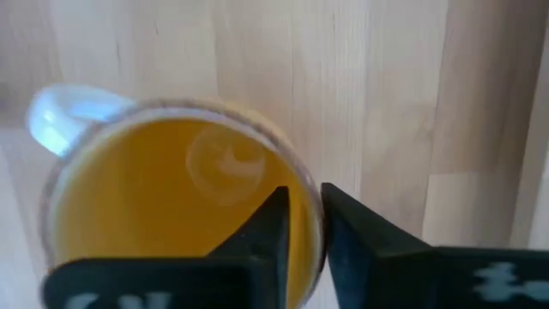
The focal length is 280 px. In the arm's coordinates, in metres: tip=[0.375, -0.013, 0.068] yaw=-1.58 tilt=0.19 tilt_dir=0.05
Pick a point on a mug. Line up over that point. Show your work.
Mug: at (172, 166)
Going straight down, the gripper lands at: (300, 201)
Gap right in the image ≈ -0.071 m
Gap up in the image ≈ 0.001 m
Image right, in the arm's axes = (cos(yaw), sin(yaw)) = (cos(-1.58), sin(-1.58)) = (-0.009, -1.000)
Image up, in the arm's axes = (-sin(yaw), cos(yaw)) = (1.000, -0.009)
Move = gap right * image right + gap up * image up = -0.071 * (-0.009, -1.000) + 0.001 * (1.000, -0.009) = (0.002, 0.071) m
New position = tip + move = (0.375, -0.013) + (0.002, 0.071) = (0.377, 0.058) m
Distance to move = sqrt(0.002^2 + 0.071^2) = 0.071 m
Lined up to begin with (within 0.02 m)? 0.071 >= 0.02, so no
